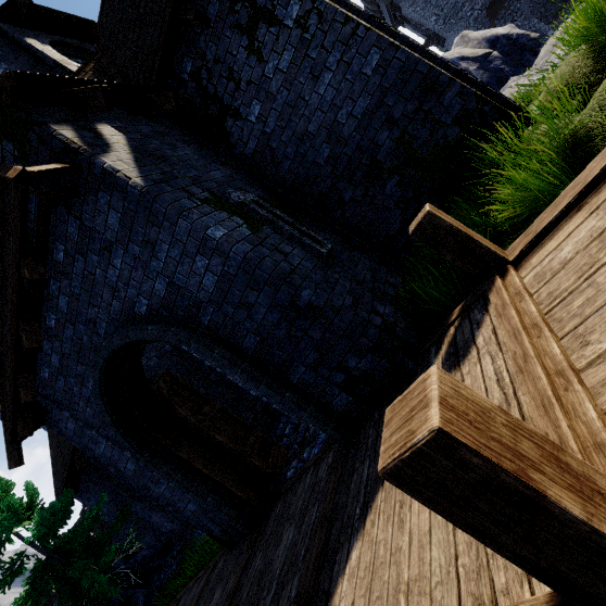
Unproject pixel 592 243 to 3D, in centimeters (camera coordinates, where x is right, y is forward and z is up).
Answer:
(229, 273, 48)

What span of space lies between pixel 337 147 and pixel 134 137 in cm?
339

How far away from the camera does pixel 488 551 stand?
1903 millimetres

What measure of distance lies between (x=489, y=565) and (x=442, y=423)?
4.30 feet

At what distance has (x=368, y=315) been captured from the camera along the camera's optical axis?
441cm

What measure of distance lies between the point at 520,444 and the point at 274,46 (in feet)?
21.7

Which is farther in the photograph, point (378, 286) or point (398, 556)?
point (378, 286)

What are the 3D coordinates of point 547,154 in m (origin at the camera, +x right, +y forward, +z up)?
(2.92, 4.06, 1.77)

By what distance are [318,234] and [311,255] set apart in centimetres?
136

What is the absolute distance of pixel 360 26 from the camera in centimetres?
518

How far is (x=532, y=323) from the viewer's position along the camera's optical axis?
2715 millimetres

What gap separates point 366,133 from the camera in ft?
19.1

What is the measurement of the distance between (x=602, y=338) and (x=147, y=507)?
16.6m

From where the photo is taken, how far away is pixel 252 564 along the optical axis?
566 centimetres

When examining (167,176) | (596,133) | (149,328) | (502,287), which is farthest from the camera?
(149,328)

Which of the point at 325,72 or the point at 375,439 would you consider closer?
the point at 375,439

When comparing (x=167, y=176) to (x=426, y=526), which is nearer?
(x=426, y=526)

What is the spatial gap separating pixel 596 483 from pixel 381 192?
5.61 metres

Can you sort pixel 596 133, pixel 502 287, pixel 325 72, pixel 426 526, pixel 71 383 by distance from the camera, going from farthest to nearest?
pixel 71 383 > pixel 325 72 > pixel 596 133 > pixel 502 287 > pixel 426 526

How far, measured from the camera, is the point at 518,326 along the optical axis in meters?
2.71

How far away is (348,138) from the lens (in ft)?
19.5

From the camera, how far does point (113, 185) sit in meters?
4.22

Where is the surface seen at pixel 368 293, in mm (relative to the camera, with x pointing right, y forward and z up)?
(917, 4850, 142)
